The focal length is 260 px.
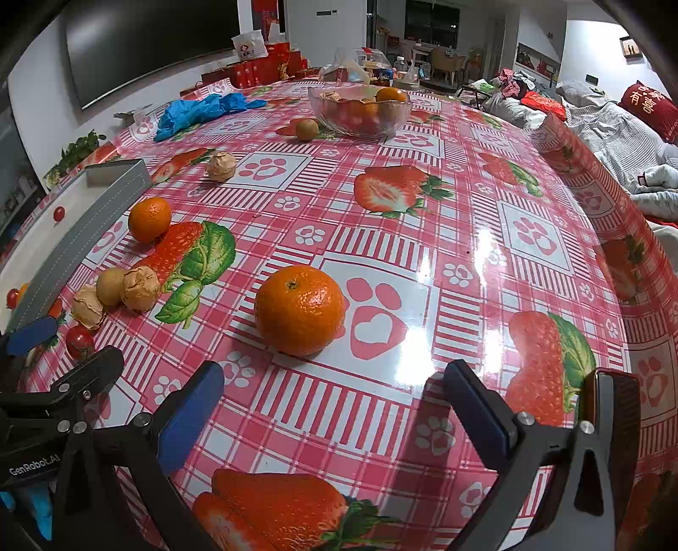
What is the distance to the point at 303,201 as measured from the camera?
0.188 metres

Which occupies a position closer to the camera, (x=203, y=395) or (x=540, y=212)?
(x=203, y=395)

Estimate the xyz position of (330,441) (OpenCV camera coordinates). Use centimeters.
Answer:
(-0.1, 6.2, 9.5)

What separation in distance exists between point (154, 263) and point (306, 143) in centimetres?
20.0

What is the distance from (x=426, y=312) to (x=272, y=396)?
8.7 cm

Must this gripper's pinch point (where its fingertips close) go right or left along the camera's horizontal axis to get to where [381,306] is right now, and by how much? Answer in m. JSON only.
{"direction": "right", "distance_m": 0.024}

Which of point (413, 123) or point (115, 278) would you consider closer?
point (115, 278)

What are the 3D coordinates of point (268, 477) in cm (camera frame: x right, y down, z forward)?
(-2.6, 7.7, 8.4)

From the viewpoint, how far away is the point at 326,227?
0.170 metres

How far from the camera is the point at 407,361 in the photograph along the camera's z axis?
0.116 metres

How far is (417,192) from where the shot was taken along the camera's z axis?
19.5 cm

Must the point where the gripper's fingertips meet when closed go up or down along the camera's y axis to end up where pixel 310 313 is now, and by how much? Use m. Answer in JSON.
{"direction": "up", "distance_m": 0.028}

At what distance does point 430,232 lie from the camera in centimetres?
16.7

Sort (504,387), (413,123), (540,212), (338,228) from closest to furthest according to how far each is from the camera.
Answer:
(504,387) → (338,228) → (540,212) → (413,123)

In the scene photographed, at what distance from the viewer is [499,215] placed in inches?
7.18

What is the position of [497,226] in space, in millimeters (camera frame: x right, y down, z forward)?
(132, -51, 174)

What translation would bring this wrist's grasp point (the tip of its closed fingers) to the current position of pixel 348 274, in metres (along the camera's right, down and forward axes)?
(0.008, -0.045, 0.016)

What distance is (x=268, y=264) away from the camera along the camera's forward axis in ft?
0.497

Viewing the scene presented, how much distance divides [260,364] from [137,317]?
0.091 metres

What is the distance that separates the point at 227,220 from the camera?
17.7 centimetres

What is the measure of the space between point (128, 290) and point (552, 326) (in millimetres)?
261

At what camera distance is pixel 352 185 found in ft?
0.654

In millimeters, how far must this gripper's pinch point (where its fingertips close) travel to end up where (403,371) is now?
36

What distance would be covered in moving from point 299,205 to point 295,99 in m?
0.356

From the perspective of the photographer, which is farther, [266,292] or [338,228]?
[338,228]

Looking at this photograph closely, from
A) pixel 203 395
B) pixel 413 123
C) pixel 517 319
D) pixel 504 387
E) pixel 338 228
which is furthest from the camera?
pixel 413 123

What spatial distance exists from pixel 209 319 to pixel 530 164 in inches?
16.70
